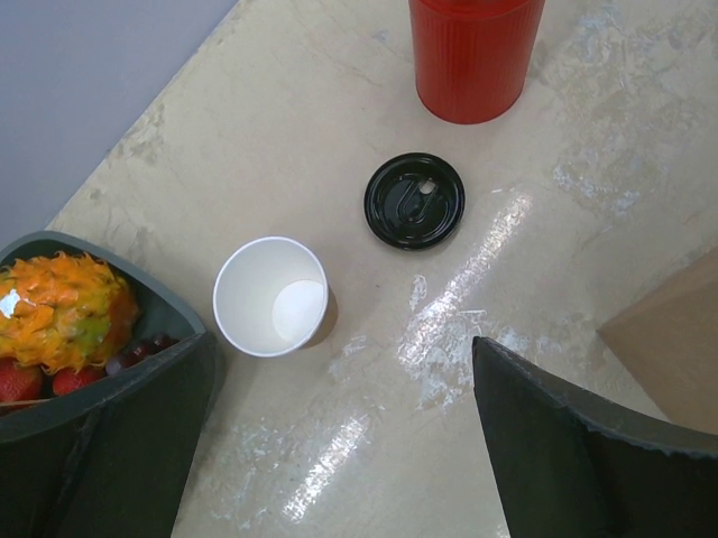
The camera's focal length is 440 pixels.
Question: Can I get the width of the black lid? Use m.
Answer: approx. 0.087 meters

Question: Could you tell me how far apart the black lid at (415, 196) and the red cup at (472, 44) really are? Use m.
Answer: approx. 0.133 meters

